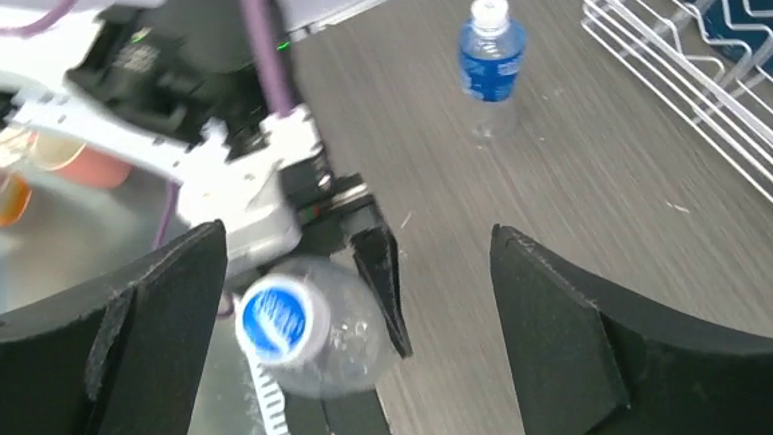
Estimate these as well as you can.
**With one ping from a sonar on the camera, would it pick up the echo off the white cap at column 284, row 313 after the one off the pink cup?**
No

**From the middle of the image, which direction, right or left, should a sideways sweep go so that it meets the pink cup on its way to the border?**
Left

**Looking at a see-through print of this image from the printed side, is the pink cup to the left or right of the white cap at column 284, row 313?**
Left

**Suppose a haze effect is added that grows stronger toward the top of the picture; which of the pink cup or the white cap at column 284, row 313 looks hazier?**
The pink cup

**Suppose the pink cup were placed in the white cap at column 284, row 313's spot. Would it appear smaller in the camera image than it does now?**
No

